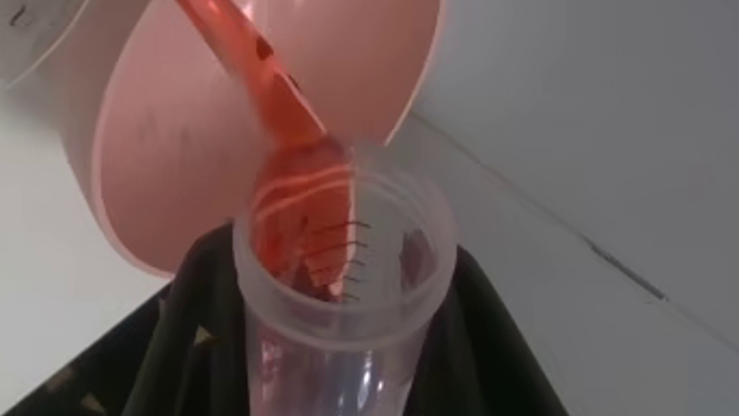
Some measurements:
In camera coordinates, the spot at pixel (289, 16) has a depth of 29 cm.
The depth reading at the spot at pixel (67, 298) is 32 cm.
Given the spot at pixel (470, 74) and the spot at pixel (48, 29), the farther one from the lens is the spot at pixel (470, 74).
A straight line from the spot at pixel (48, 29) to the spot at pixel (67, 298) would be 14 cm long.
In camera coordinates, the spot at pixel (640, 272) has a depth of 38 cm.
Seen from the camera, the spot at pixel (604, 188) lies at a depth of 36 cm.
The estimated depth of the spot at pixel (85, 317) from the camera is 34 cm.
